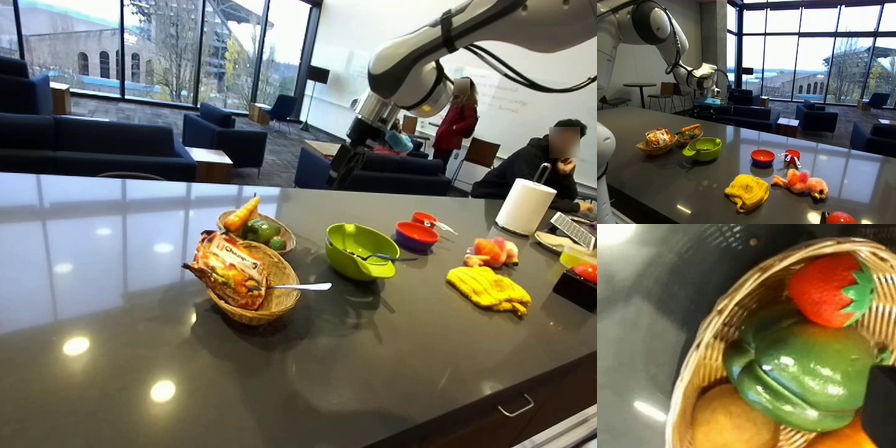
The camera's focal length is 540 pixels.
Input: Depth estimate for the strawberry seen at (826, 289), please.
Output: About 33.9 cm
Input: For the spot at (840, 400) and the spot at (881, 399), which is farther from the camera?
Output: The spot at (840, 400)
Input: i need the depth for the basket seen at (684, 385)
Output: About 35.5 cm
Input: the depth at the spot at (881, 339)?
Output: About 40.8 cm
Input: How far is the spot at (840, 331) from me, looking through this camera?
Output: About 36.4 cm
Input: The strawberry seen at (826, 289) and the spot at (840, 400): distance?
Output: About 8.1 cm
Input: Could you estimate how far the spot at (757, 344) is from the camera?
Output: About 36.6 cm
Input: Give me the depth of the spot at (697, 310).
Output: About 39.0 cm
